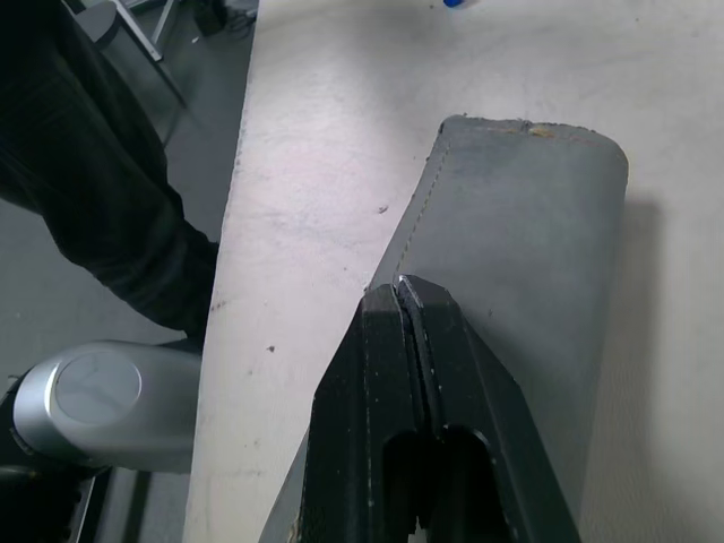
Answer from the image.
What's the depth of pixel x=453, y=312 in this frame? 7.9 cm
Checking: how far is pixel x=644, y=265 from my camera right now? 12.8 cm
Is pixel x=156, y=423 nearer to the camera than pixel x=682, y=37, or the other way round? pixel x=682, y=37
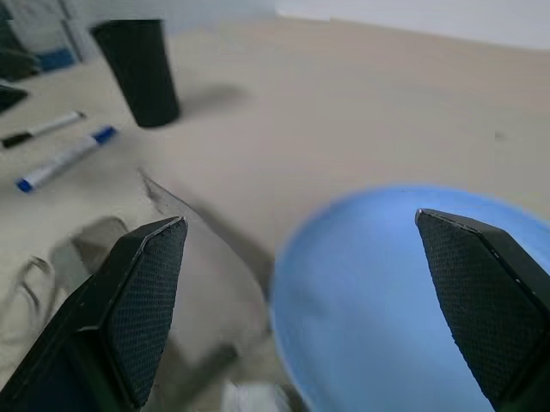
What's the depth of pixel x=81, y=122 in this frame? 49.1 cm
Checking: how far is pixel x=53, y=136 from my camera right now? 46.2 cm
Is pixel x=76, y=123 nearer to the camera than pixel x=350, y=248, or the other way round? pixel x=350, y=248
